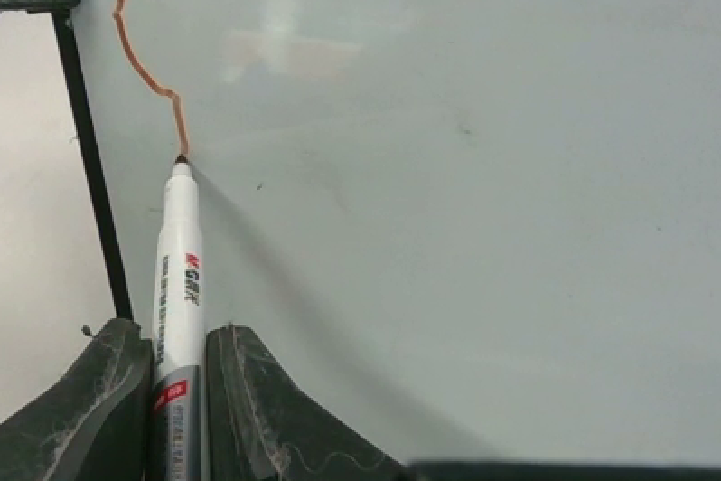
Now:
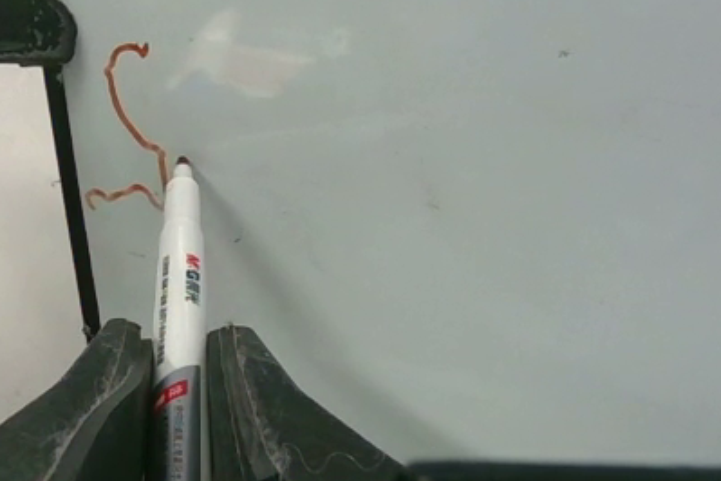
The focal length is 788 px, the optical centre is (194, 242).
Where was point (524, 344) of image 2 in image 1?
[577, 283]
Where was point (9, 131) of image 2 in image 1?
[54, 115]
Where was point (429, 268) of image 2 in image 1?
[465, 204]
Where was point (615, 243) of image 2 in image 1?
[674, 158]
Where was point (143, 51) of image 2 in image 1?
out of view
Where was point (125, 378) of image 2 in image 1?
on the gripper
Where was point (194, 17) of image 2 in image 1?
out of view
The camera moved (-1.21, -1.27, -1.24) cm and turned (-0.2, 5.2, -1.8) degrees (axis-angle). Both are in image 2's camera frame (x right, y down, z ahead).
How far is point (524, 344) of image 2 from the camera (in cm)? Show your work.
Same point in image 1: (577, 283)
Lens distortion: small
With the camera's turn undone = (577, 283) rotated by (0.2, -5.2, 1.8) degrees = (491, 289)
Disparity in y = 289 − 344 = -55 px
Pixels from centre = 289 − 242 = 47 px
Depth = (focal length × move down − pixels from centre × move ahead) / disparity = (788 × (-1.27) − 47 × (-1.24)) / (-55) = (-1000.76 − (-58.28)) / (-55) = -942.48 / (-55) = 17.1 cm
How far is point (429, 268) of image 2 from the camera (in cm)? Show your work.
Same point in image 1: (465, 204)
Lens distortion: small
With the camera's turn undone = (465, 204) rotated by (0.2, -5.2, 1.8) degrees = (388, 209)
Disparity in y = 209 − 268 = -59 px
Pixels from centre = 209 − 242 = -33 px
Depth = (focal length × move down − pixels from centre × move ahead) / disparity = (788 × (-1.27) − (-33) × (-1.24)) / (-59) = (-1000.76 − 40.92) / (-59) = -1041.68 / (-59) = 17.7 cm
